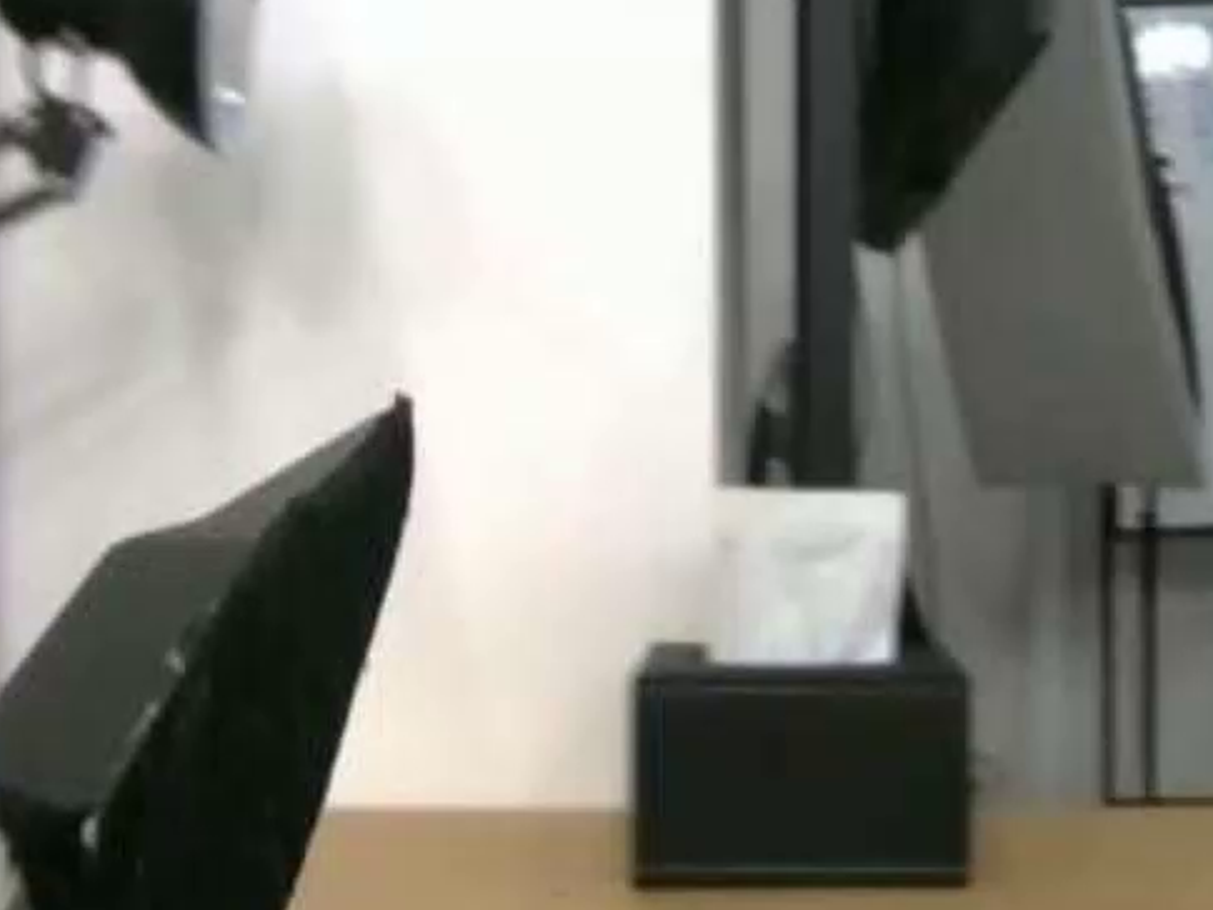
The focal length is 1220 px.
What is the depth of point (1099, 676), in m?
2.989
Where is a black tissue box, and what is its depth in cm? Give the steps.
Position in the image: (781, 781)
Edge pixels: (634, 766), (969, 766)
Size in the image = 969 - 634 = 335 px
True size: about 19.2 cm
Depth = focal length * true size / size in the image = 1220 * 19.2 / 335 = 69.9 cm
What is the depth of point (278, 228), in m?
0.865
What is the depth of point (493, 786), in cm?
86.2
